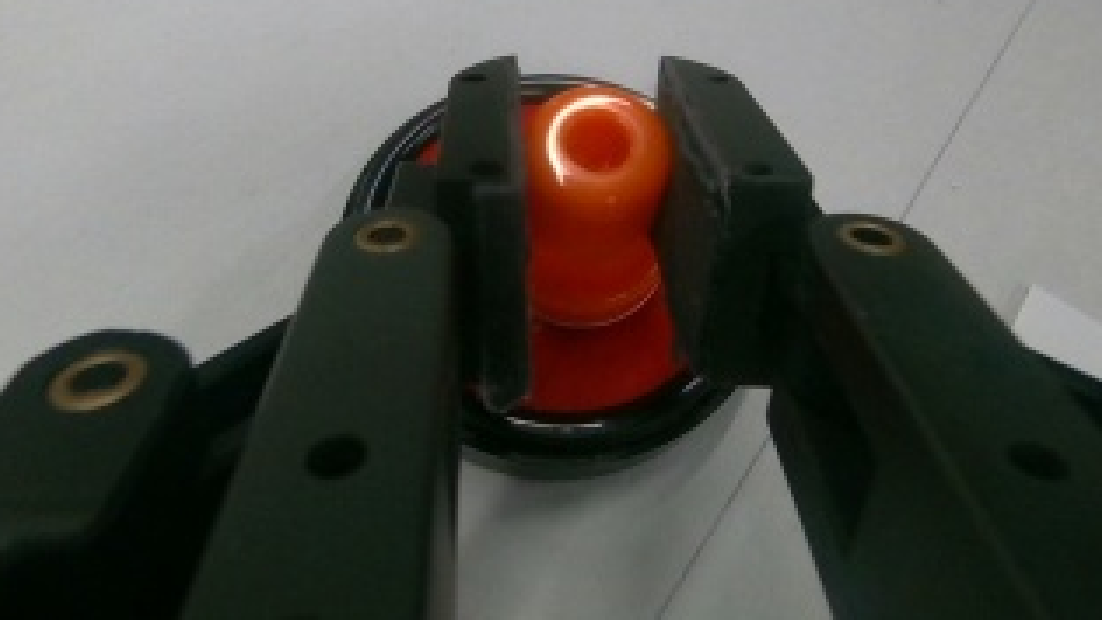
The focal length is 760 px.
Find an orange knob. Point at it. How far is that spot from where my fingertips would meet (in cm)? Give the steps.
Where the fingertips would meet: at (569, 167), depth ≈ 10.8 cm
Orange knob: at (592, 134), depth ≈ 9.7 cm
Ahead = object depth - fingertip depth = 9.7 - 10.8 = -1.1 cm
Right of the fingertips ≈ 0.3 cm
Down from the fingertips ≈ -0.4 cm
Straight-line distance = √(ahead² + right² + down²) = √((-1.1)² + 0.3² + (-0.4)²) = 1.2 cm
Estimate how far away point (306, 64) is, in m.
0.151
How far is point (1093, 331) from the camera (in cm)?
12.9
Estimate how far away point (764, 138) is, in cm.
8.6
